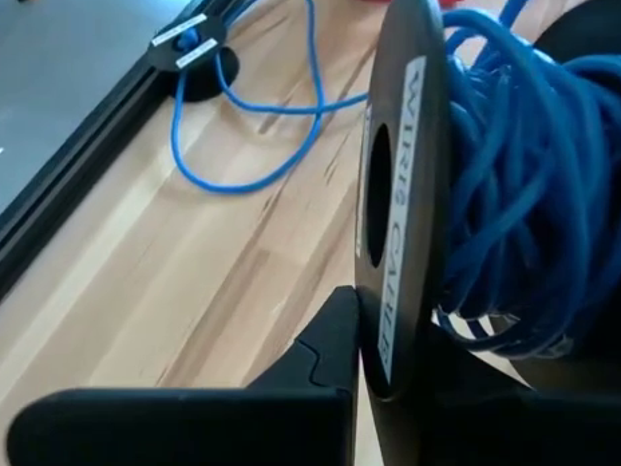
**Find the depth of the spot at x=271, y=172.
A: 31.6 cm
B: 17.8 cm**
A

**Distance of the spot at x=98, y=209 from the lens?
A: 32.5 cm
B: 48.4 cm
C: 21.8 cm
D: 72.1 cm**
A

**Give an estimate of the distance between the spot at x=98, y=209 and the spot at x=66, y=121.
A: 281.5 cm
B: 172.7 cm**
B

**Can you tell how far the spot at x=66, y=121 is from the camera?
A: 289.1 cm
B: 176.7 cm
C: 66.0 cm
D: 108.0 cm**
B

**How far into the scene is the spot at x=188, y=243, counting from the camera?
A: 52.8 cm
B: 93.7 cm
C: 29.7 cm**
C

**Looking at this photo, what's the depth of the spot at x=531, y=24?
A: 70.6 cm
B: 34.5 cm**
B

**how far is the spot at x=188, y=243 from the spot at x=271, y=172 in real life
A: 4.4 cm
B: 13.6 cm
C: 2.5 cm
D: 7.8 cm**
D

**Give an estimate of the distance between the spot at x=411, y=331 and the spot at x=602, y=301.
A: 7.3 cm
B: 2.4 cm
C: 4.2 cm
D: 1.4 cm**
C

